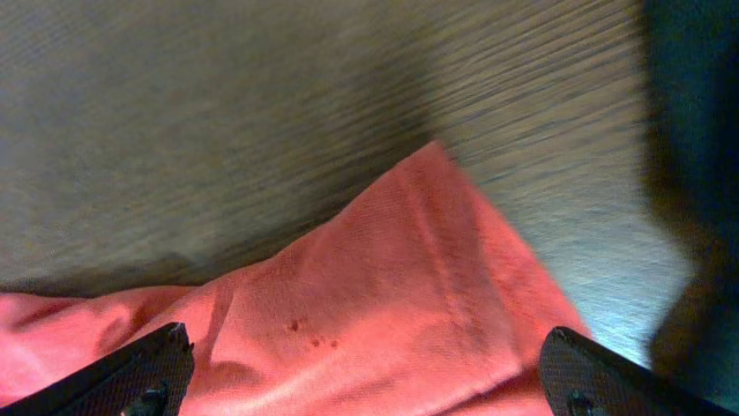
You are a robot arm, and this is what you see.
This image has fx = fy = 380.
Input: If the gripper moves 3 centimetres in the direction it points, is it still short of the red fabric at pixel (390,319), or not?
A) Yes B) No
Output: B) No
